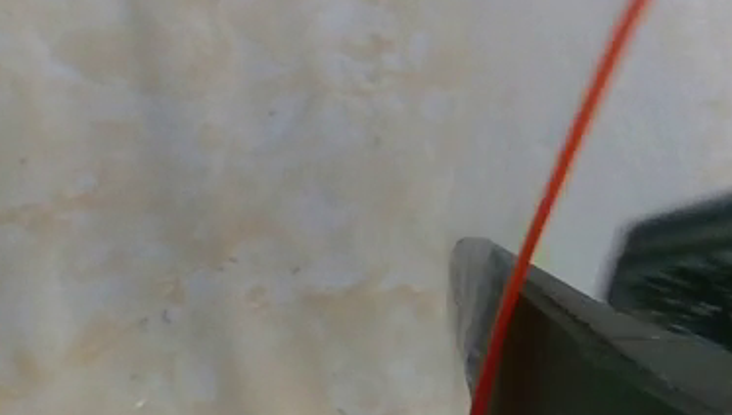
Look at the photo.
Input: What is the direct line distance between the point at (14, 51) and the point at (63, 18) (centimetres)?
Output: 1.9 cm
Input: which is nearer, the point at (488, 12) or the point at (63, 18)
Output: the point at (63, 18)
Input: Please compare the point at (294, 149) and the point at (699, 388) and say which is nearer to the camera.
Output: the point at (699, 388)
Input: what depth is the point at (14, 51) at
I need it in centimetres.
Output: 22.5 cm
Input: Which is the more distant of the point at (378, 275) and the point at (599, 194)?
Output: the point at (599, 194)
